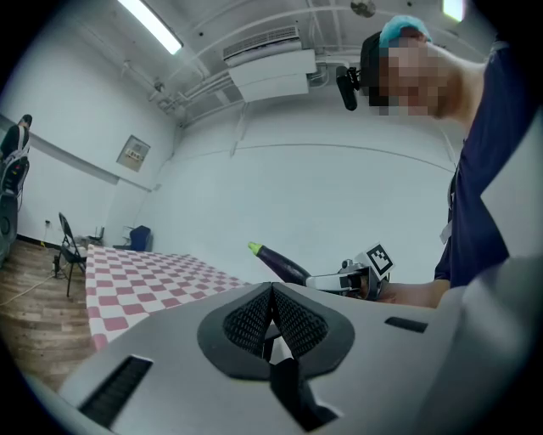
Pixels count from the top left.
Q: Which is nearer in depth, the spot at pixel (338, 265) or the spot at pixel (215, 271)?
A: The spot at pixel (338, 265)
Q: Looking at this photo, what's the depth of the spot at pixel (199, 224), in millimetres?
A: 1247 mm
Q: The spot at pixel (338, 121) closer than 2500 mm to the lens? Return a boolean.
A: True
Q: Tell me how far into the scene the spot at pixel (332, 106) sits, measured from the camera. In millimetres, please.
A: 1065 mm
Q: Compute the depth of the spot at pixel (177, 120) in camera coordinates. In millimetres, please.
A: 1652 mm
